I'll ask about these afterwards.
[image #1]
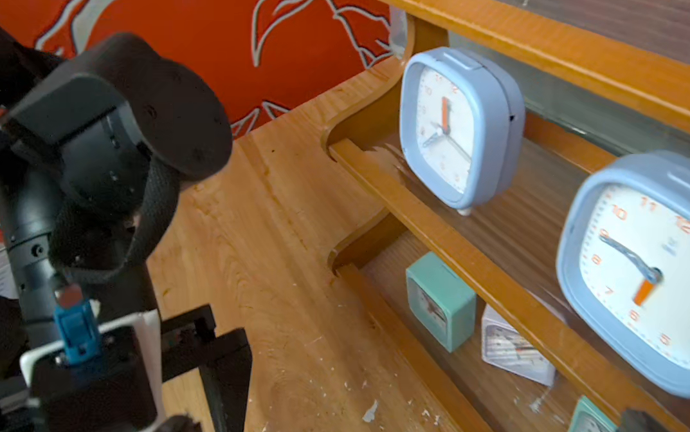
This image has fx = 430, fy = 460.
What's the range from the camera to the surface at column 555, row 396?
35.2cm.
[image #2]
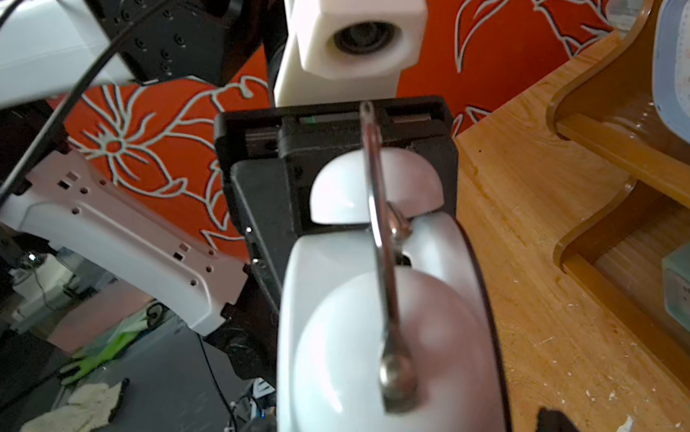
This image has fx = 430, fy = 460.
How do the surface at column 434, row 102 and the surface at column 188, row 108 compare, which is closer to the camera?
The surface at column 434, row 102.
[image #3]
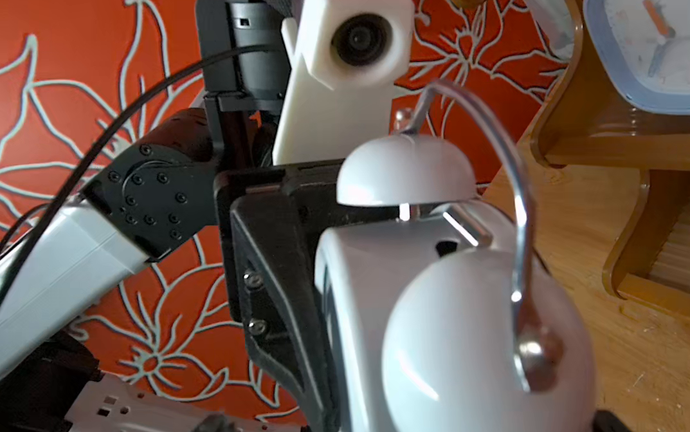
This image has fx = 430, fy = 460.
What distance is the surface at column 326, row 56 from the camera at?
15.7cm.
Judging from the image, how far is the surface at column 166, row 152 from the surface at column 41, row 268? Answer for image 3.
12.1cm.
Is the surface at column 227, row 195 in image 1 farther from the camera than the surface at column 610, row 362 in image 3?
Yes.
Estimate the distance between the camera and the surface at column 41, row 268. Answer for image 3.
31.9cm.
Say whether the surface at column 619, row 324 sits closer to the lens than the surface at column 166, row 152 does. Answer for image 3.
No.
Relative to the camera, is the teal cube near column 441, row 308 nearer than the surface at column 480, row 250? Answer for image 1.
No.
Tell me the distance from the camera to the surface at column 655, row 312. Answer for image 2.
33.8cm.
